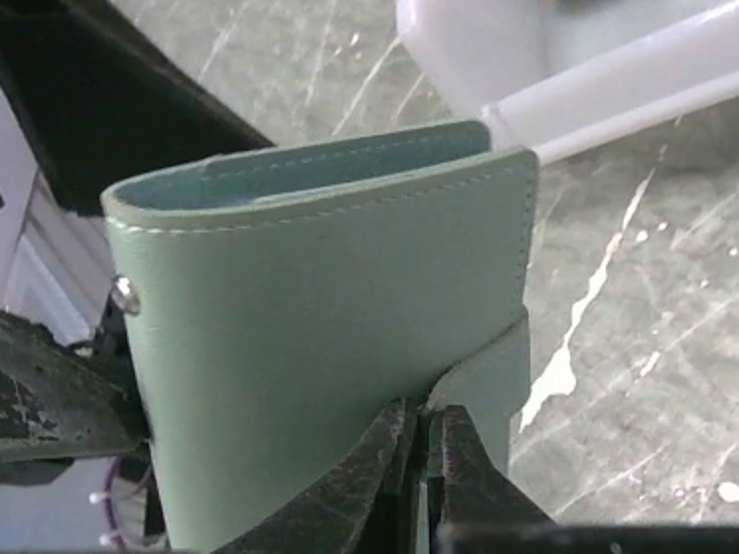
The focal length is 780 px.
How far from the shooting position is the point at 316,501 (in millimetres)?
95

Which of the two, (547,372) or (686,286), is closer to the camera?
(686,286)

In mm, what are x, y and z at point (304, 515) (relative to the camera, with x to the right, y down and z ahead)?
(-7, 27, 90)

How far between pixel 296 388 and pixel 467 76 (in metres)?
0.174

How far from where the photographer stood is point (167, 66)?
0.195 meters

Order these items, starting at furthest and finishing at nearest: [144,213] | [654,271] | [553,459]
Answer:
1. [553,459]
2. [654,271]
3. [144,213]

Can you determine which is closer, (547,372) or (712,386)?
(712,386)

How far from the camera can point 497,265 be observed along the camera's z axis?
0.148m

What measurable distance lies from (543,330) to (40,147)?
0.191 m

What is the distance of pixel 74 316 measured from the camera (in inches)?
25.07

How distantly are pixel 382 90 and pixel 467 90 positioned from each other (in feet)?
0.410

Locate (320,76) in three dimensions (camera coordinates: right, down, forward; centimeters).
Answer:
(-2.5, -10.8, 43.4)

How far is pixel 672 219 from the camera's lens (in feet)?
0.896

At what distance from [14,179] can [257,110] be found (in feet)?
1.057

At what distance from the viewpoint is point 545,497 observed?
0.303 meters

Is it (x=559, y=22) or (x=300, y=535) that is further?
(x=559, y=22)

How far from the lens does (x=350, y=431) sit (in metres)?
0.144

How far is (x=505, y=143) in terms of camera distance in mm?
285

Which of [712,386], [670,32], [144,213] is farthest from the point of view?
[712,386]

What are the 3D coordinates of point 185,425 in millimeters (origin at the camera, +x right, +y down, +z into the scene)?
(-31, 26, 137)

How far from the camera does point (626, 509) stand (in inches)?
10.85

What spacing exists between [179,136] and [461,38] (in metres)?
0.120

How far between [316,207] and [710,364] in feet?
0.621
